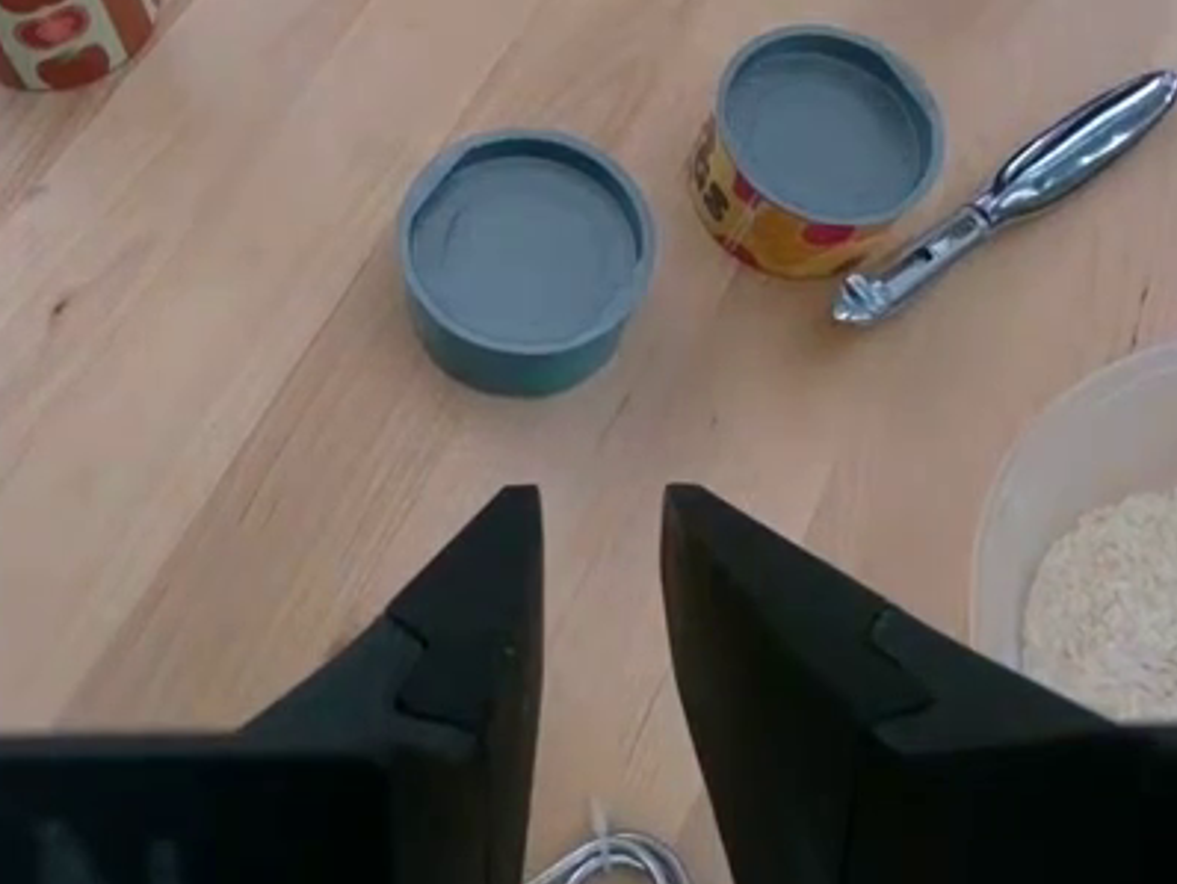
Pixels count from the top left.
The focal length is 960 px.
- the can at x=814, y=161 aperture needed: 0.07 m
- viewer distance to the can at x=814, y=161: 0.26 m
